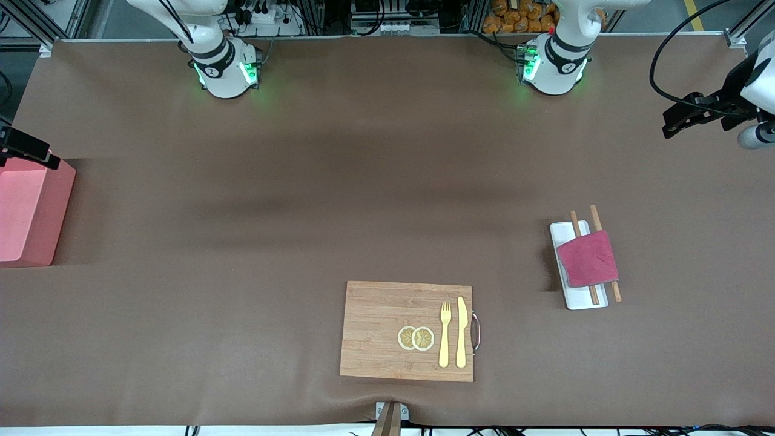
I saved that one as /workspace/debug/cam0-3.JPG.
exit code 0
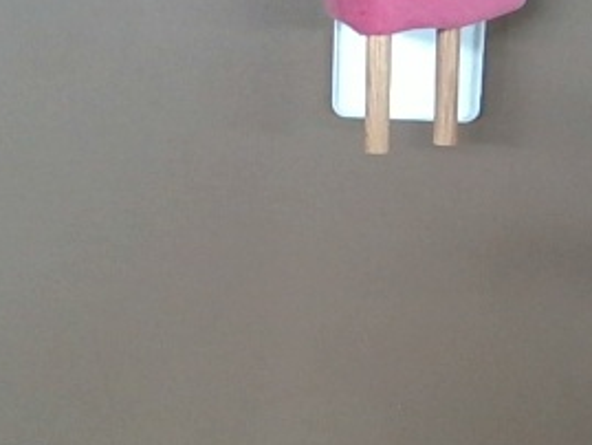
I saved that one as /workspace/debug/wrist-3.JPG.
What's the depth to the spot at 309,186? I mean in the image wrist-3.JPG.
64.3 centimetres
